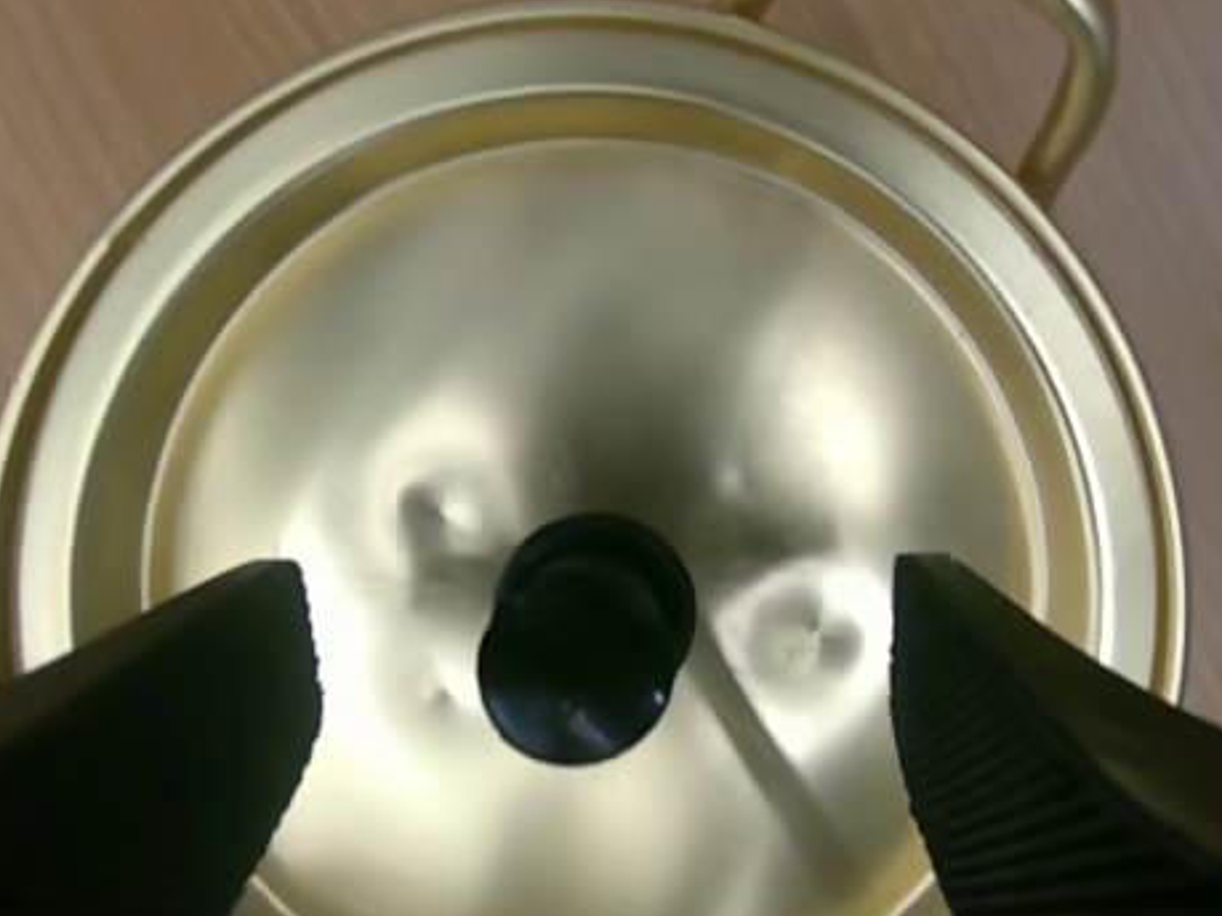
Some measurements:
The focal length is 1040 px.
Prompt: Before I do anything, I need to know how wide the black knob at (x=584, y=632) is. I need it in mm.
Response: 25

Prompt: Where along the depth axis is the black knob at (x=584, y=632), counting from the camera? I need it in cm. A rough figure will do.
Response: 12

